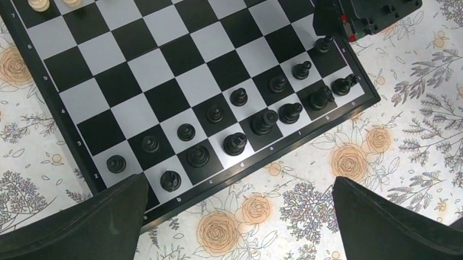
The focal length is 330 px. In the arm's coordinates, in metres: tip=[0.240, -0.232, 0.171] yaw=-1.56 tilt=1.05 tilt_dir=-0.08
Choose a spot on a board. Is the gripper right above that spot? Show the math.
Board: at (142, 57)
Going straight down, the gripper lands at: (217, 189)
Error right in the picture ≈ -0.071 m
Error up in the picture ≈ 0.118 m
Picture right, in the arm's axes = (cos(yaw), sin(yaw)) = (cos(-1.56), sin(-1.56)) = (0.011, -1.000)
Picture up, in the arm's axes = (-sin(yaw), cos(yaw)) = (1.000, 0.011)
Move = error right × picture right + error up × picture up = -0.071 × (0.011, -1.000) + 0.118 × (1.000, 0.011) = (0.117, 0.072) m
Target = tip + move = (0.240, -0.232) + (0.117, 0.072) = (0.357, -0.160) m
Distance to move = √(0.117² + 0.072²) = 0.137 m
Lined up (within 0.02 m)? 0.137 ≥ 0.02, so no
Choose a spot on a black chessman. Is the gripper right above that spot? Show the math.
Black chessman: at (171, 179)
Going straight down, the gripper lands at: (217, 189)
Error right in the picture ≈ -0.040 m
Error up in the picture ≈ 0.007 m
Picture right, in the arm's axes = (cos(yaw), sin(yaw)) = (cos(-1.56), sin(-1.56)) = (0.011, -1.000)
Picture up, in the arm's axes = (-sin(yaw), cos(yaw)) = (1.000, 0.011)
Move = error right × picture right + error up × picture up = -0.040 × (0.011, -1.000) + 0.007 × (1.000, 0.011) = (0.007, 0.040) m
Target = tip + move = (0.240, -0.232) + (0.007, 0.040) = (0.247, -0.192) m
Distance to move = √(0.007² + 0.040²) = 0.041 m
Lined up (within 0.02 m)? 0.041 ≥ 0.02, so no
